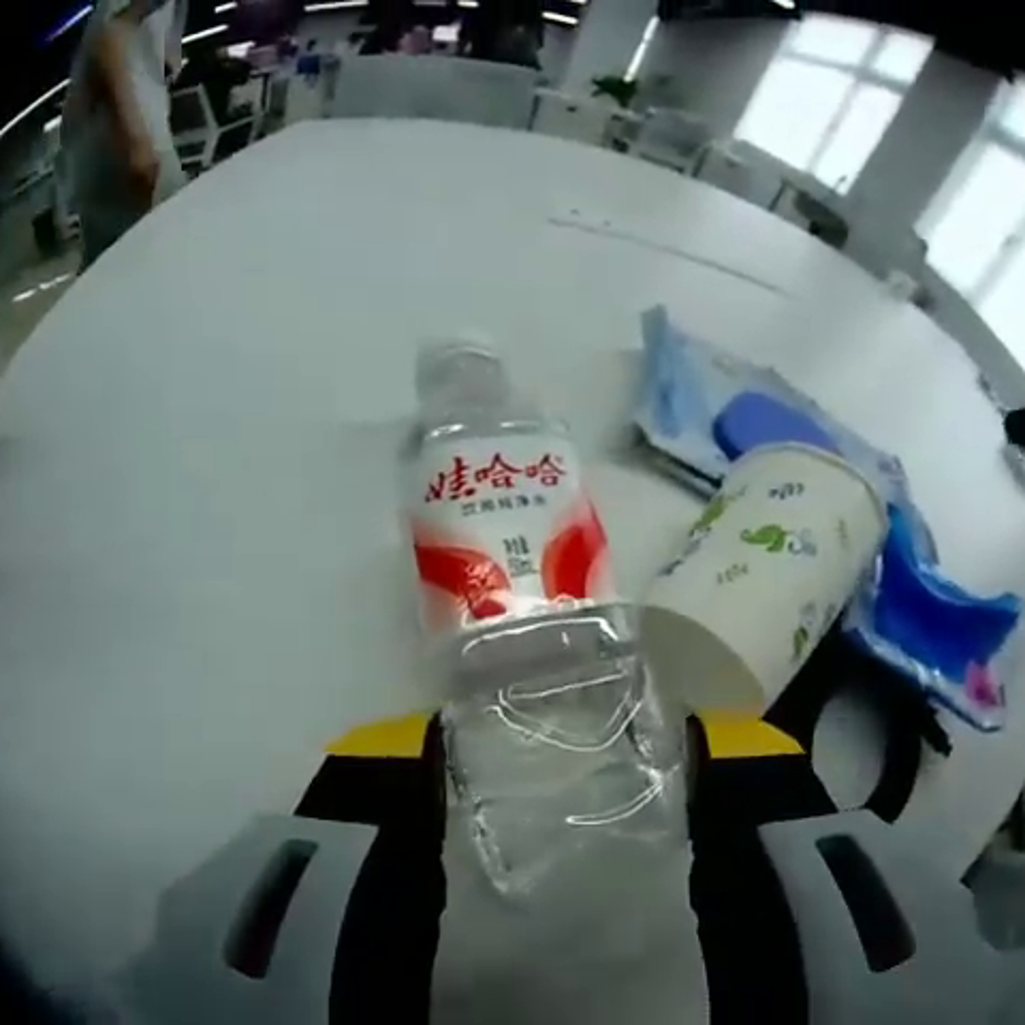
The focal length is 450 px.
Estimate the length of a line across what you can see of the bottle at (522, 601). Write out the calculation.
Actual size: about 4.5 cm
Edges: (428, 635), (611, 570)
Apparent size = sqrt((611 - 428)^2 + (635 - 570)^2) = 194 px
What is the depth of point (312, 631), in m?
0.13
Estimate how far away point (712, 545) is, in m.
0.12
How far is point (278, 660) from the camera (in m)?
0.12
